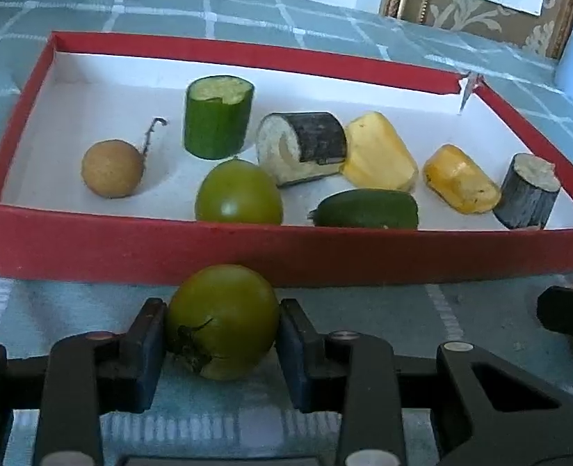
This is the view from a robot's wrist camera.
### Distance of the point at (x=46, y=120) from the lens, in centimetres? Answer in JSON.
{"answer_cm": 26.2}

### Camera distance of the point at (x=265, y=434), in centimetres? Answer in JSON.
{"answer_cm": 15.3}

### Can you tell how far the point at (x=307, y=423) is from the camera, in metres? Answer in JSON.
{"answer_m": 0.159}

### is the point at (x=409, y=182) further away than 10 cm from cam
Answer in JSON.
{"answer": true}

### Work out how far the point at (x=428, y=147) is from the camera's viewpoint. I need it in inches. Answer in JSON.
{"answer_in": 13.5}

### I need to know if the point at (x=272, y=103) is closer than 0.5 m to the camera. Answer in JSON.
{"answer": true}

